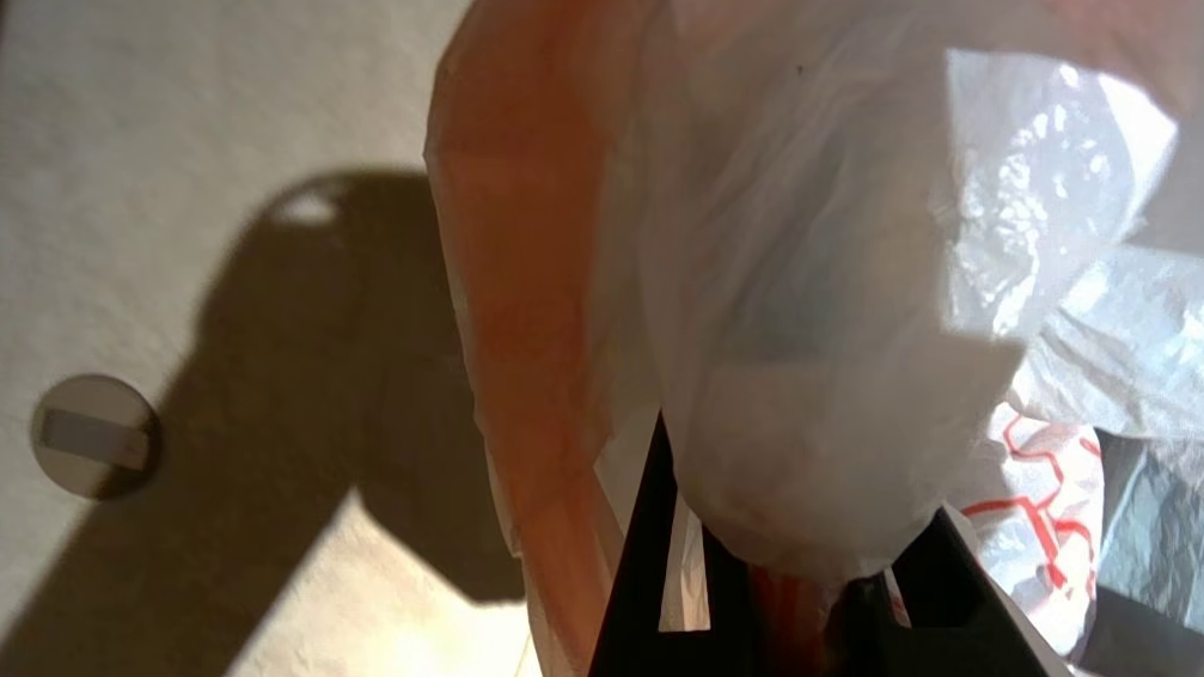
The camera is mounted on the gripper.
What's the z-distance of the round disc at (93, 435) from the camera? 37.5 centimeters
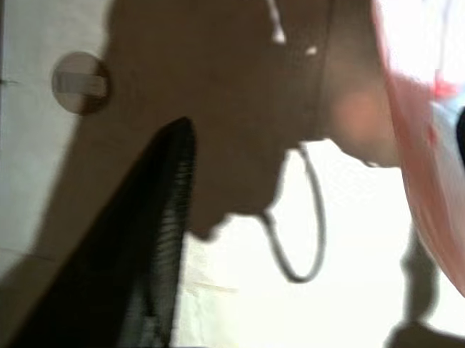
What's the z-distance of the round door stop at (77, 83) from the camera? 45.8 centimeters
